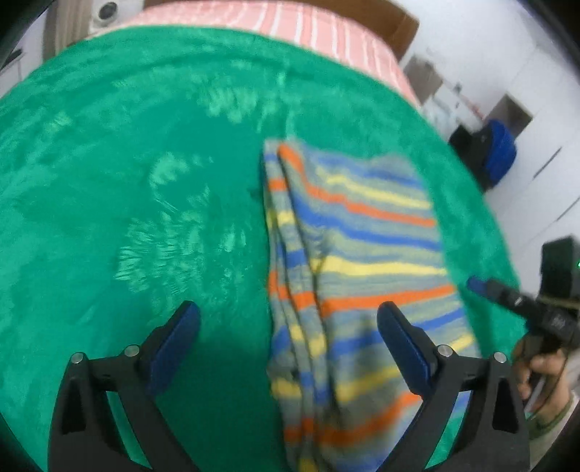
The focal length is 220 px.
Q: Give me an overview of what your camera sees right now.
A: A striped piece of fabric is lying bunched up on a large patterned cover, with two dark gripper fingers reaching in from the bottom edge. Some blurry items are in the background, and another dark mechanical-looking object is at the right edge.
Q: What's the range from the camera to pixel (355, 370)?
A: 0.109 metres
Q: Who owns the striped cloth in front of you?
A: I can't tell who owns the striped cloth from a photo.
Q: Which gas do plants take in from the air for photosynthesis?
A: Plants take in carbon dioxide for photosynthesis.
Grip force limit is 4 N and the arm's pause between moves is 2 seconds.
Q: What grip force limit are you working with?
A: The grip force limit is 4 N.
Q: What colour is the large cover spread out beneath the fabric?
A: The large cover is green.
